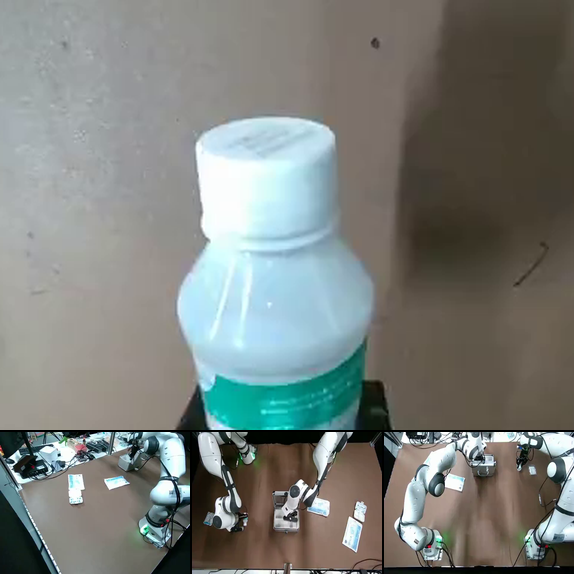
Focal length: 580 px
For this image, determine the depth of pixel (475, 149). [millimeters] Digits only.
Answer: 184
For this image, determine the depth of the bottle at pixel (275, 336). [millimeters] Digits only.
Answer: 112
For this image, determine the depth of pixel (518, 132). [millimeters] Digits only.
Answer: 179
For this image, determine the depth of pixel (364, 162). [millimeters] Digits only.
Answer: 194
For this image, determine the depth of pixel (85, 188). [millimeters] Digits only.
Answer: 219
